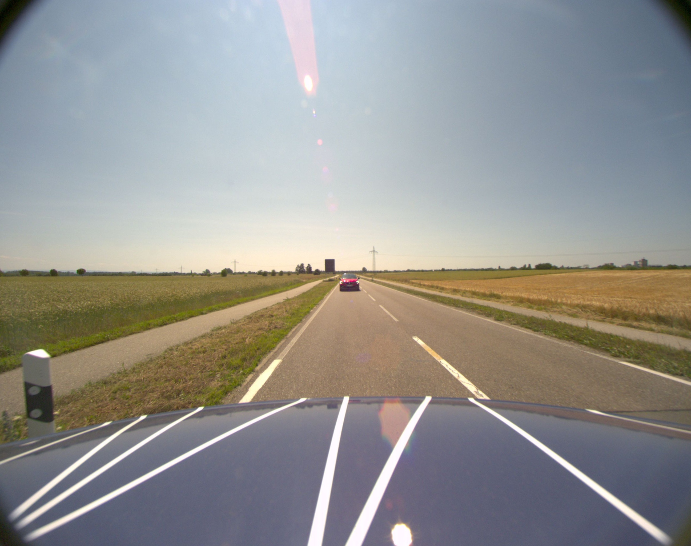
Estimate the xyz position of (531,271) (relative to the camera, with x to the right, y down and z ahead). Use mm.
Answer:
(57788, -1327, 76024)

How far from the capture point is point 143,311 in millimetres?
10860

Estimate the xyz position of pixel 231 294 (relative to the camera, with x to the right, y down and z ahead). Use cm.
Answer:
(-916, 150, 1927)

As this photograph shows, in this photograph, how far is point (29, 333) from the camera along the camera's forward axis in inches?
275

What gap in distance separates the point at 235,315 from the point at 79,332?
5186 mm

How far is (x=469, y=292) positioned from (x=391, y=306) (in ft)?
48.5

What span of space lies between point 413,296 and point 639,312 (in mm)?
10116

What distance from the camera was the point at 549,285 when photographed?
103 feet

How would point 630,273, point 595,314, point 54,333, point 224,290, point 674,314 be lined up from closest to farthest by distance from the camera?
point 54,333, point 674,314, point 595,314, point 224,290, point 630,273

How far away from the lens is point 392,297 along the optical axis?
15.9 meters

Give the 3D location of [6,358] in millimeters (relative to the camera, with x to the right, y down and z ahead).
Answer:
(-8725, 2119, 6225)

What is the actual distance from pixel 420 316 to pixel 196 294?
1390cm

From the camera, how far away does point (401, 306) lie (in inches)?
465

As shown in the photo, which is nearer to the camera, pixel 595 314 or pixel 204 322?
pixel 204 322

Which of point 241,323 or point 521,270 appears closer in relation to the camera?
point 241,323

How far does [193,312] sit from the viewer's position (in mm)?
14108

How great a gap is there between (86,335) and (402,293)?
1701cm

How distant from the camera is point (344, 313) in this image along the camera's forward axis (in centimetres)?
1018

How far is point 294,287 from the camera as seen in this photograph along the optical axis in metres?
34.7

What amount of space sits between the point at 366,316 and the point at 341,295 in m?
9.44

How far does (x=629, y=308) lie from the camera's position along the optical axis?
33.7ft

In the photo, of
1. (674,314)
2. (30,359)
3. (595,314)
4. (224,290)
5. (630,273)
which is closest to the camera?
(30,359)

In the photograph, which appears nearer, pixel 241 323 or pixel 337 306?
pixel 241 323
